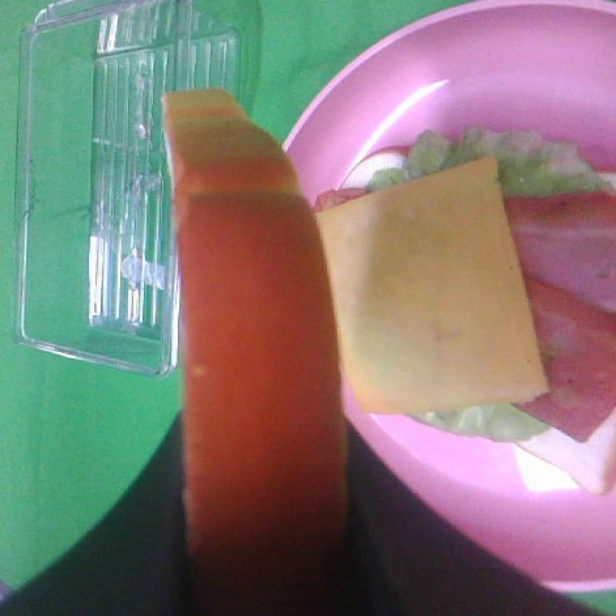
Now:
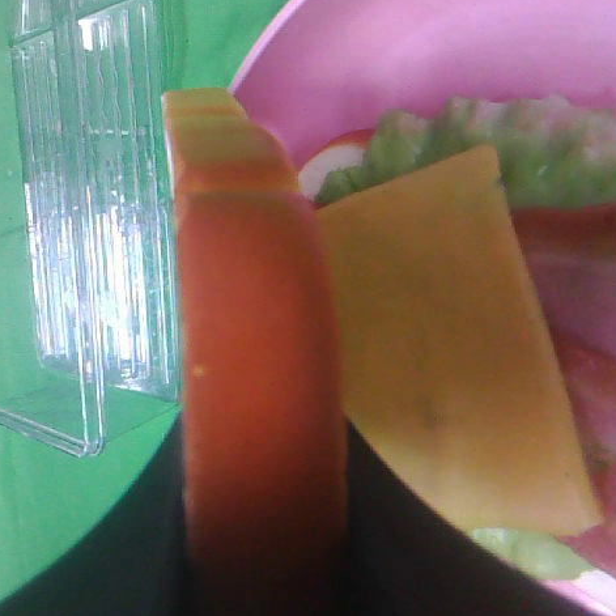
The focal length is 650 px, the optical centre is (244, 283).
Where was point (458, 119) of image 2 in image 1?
[471, 140]
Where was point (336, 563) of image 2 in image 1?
on the gripper
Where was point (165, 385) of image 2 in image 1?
hidden
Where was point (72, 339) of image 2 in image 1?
[125, 301]
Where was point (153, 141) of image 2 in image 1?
hidden
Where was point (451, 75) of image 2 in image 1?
[464, 114]
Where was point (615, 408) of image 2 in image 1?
[559, 320]
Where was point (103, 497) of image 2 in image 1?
[134, 435]
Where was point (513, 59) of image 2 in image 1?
[506, 108]
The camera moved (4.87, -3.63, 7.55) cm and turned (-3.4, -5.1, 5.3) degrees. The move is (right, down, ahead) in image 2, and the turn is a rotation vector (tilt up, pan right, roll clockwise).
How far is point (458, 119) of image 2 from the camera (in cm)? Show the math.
In image 1: (471, 140)
Lens distortion: small
Without the rotation = (471, 140) rotated by (3.4, 5.1, -5.3) degrees = (525, 69)
Shift in x = 525 - 458 = 67 px
Pixels from centre = 525 - 244 = 281 px
Depth = (focal length * move right - pixels from centre * move ahead) / shift = (650 * 4.87 - 281 * 7.55) / 67 = (3165.5 - 2121.55) / 67 = 1043.95 / 67 = 15.6 cm
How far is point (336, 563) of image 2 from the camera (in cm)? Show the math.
In image 1: it moves with the camera, so can't triangulate
Depth ≈ 7.5 cm
